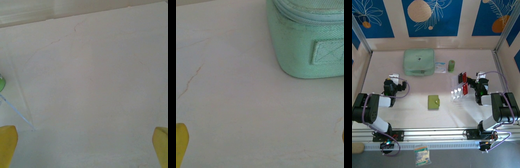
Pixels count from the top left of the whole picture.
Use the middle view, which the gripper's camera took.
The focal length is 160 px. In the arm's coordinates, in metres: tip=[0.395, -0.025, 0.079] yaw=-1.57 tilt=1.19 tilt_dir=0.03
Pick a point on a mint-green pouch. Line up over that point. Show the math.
Mint-green pouch: pixel (325, 26)
Where the gripper would land: (271, 157)
Error right in the picture ≈ 0.055 m
Error up in the picture ≈ 0.083 m
Picture right, in the arm's axes = (cos(yaw), sin(yaw)) = (cos(-1.57), sin(-1.57)) = (0.001, -1.000)
Picture up, in the arm's axes = (-sin(yaw), cos(yaw)) = (1.000, 0.001)
Move = error right × picture right + error up × picture up = 0.055 × (0.001, -1.000) + 0.083 × (1.000, 0.001) = (0.083, -0.055) m
Target = tip + move = (0.395, -0.025) + (0.083, -0.055) = (0.478, -0.080) m
Length of the move = √(0.083² + (-0.055)²) = 0.100 m
Already lined up (within 0.02 m)? 0.100 ≥ 0.02, so no
